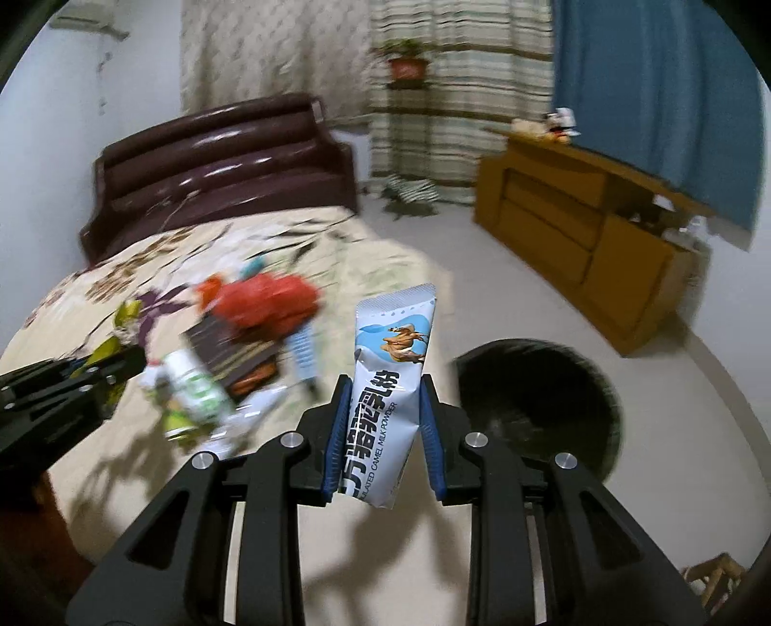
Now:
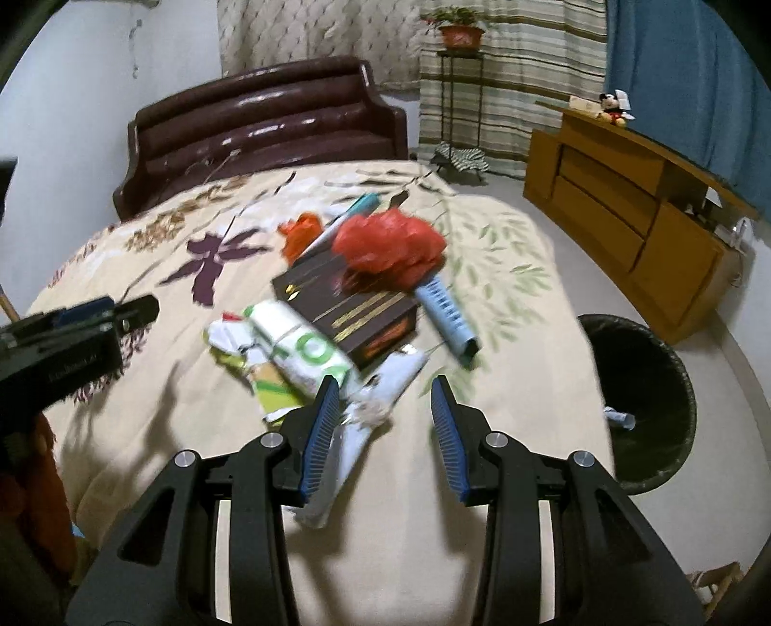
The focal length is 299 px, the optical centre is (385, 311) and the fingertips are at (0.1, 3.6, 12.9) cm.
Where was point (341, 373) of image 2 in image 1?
[216, 404]
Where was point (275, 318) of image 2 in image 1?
[179, 363]
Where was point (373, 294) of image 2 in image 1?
[250, 343]
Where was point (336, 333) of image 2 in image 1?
[217, 374]
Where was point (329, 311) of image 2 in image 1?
[217, 357]
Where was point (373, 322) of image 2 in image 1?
[244, 365]
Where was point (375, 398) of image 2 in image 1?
[239, 422]
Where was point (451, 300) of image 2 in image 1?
[311, 345]
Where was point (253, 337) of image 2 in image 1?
[167, 378]
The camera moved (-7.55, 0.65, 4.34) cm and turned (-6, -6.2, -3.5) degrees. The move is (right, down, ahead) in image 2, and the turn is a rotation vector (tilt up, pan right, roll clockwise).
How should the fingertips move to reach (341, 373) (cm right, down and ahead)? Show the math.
Match in image 1: (216, 404)
Lens distortion: too large to triangulate
Depth ≈ 14.1 cm
Right of the camera = (x − centre x) × depth ÷ focal length = (341 − 385) × 14.1 ÷ 299 = -2.1 cm
Down from the camera = (y − centre y) × depth ÷ focal length = (373 − 311) × 14.1 ÷ 299 = 2.9 cm
Offset = (right, down, depth) − fingertips = (-2.1, 2.9, 14.1) − (0.1, 3.6, 12.9) = (-2.2, -0.7, 1.2) cm
Would the fingertips close on that exact spot? maybe
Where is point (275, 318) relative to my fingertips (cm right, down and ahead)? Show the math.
Match in image 1: (179, 363)
Lens distortion: too large to triangulate
Depth ≈ 16.2 cm
Right of the camera ≈ -6.3 cm
Down from the camera ≈ 0.4 cm
Offset = (right, down, depth) − fingertips = (-6.3, 0.4, 16.2) − (0.1, 3.6, 12.9) = (-6.4, -3.2, 3.3) cm
Would the fingertips close on that exact spot? no
